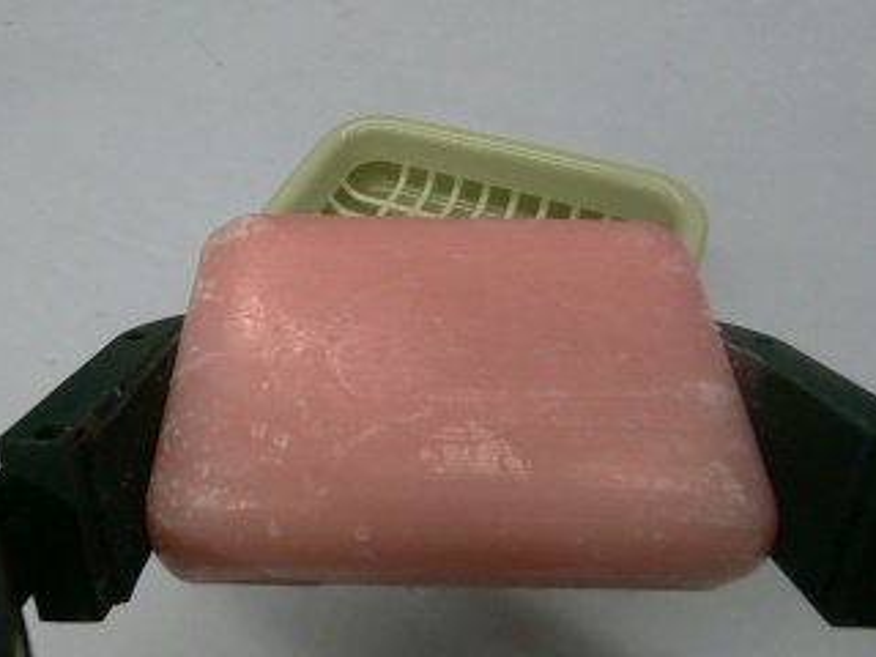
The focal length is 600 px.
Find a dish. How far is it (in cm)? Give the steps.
Position in the image: (617, 192)
Edges: (305, 161), (702, 206)
Apparent size = √((702 - 305)² + (206 - 161)²) = 400 px
Actual size ≈ 11.9 cm
Distance from the camera = focal length · actual size / apparent size = 600 · 11.9 / 400 = 17.9 cm
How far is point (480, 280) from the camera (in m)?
0.08
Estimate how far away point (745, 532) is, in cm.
6.5
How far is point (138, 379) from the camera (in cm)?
7.5
